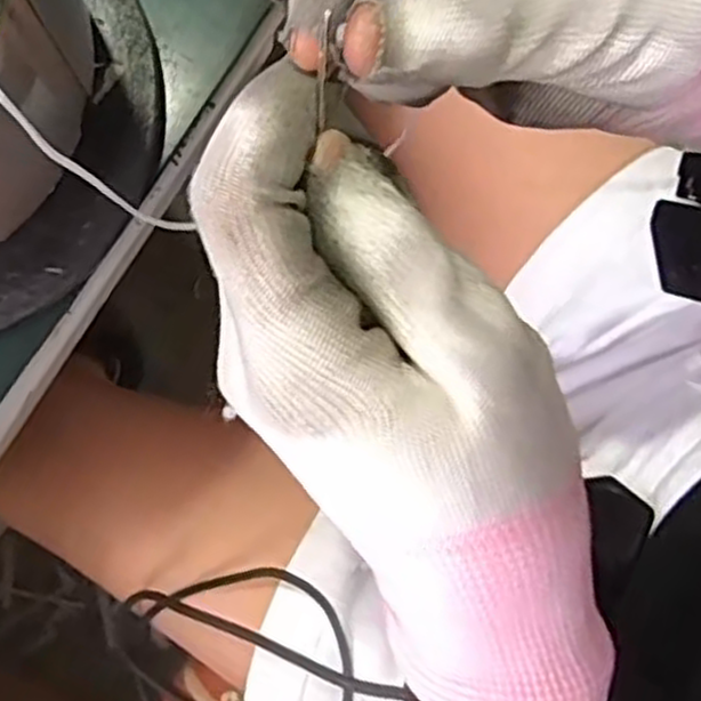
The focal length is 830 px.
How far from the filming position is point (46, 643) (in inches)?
39.02

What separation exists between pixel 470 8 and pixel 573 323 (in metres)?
0.367

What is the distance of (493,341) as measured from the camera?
0.170 metres

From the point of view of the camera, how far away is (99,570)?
1.729 feet

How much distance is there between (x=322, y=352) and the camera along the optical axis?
16.1cm

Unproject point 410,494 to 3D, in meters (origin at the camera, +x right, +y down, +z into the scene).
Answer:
(0.011, 0.028, 0.176)

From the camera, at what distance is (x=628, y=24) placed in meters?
0.174

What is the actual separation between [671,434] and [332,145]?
0.984ft

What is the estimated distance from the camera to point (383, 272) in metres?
0.168

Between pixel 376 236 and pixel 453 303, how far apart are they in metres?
0.020

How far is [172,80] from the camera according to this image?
12.95 inches

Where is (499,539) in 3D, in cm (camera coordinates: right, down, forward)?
(2.8, 3.6, 17.9)

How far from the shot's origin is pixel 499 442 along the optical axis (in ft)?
0.563

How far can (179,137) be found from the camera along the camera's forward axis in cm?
33.1

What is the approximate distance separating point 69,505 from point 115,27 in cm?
32.6

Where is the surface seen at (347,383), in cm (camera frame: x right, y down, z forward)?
(-0.1, 0.5, 16.3)
